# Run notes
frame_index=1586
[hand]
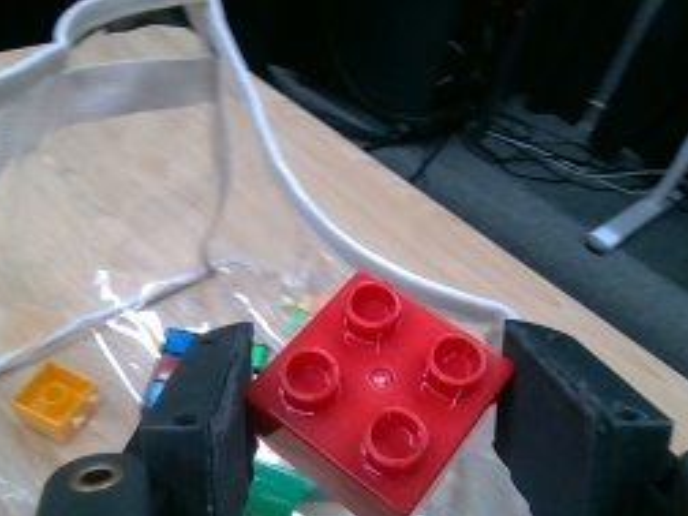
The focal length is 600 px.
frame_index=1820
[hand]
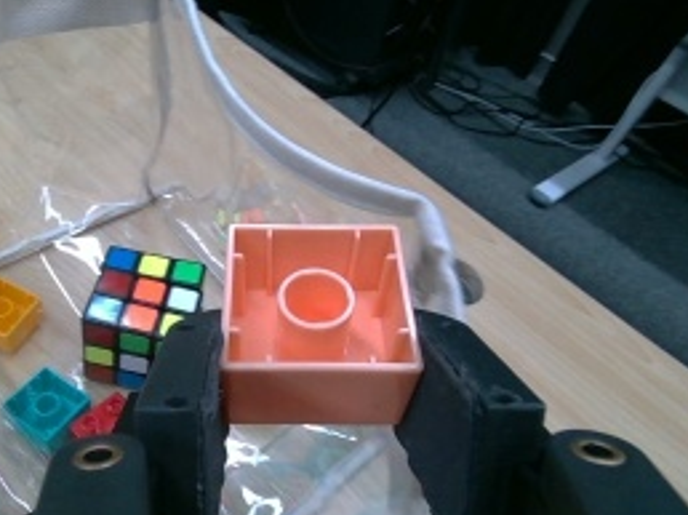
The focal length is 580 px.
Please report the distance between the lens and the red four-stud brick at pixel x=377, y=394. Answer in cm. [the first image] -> Roughly 8.9 cm
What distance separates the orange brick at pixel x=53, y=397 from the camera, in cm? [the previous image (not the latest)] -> Roughly 32.2 cm
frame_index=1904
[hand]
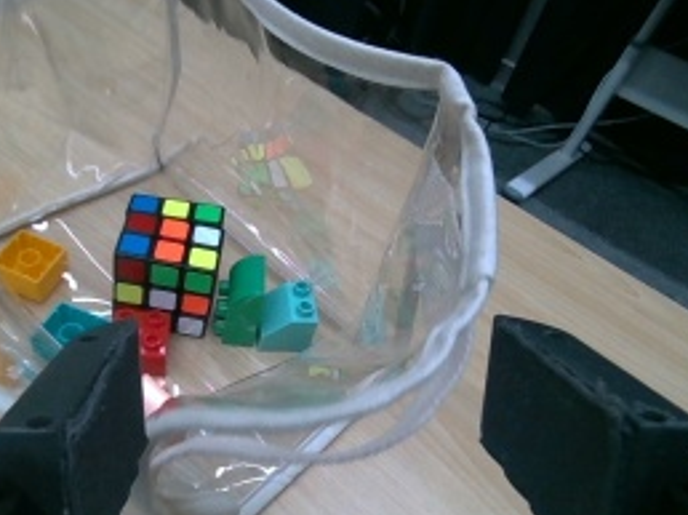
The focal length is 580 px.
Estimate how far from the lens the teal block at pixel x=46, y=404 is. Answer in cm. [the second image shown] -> Roughly 29.8 cm
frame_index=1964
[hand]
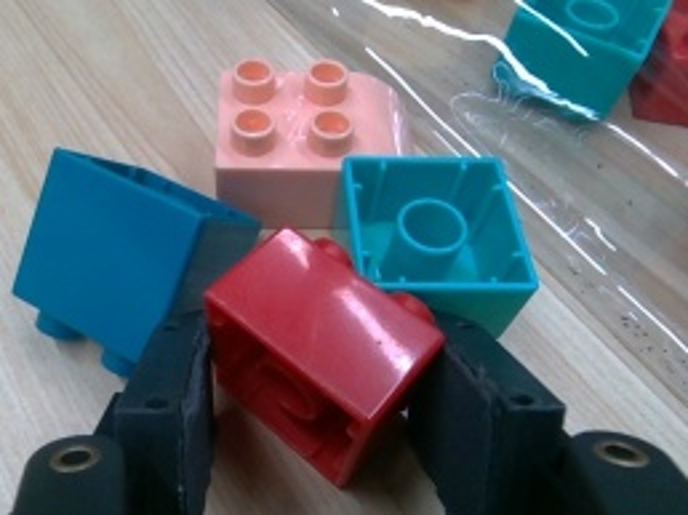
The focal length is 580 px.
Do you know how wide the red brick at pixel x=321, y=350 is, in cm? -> Roughly 2.8 cm
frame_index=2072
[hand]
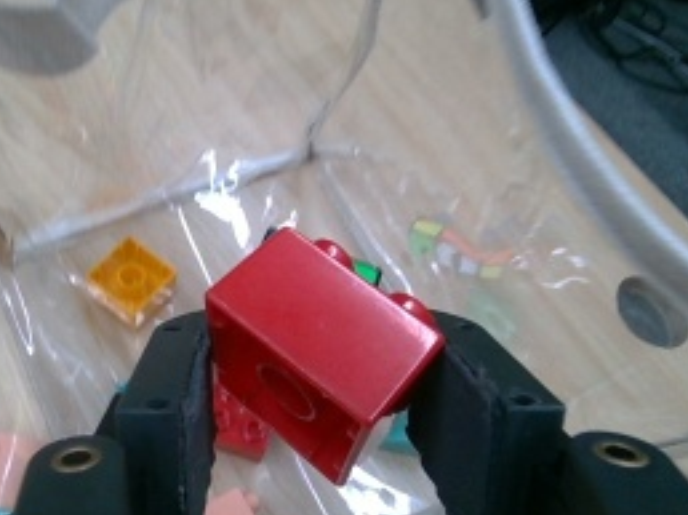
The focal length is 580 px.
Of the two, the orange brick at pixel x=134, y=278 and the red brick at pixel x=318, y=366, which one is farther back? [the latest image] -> The orange brick
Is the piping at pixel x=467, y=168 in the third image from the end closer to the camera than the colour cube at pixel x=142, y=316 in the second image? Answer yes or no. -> Yes
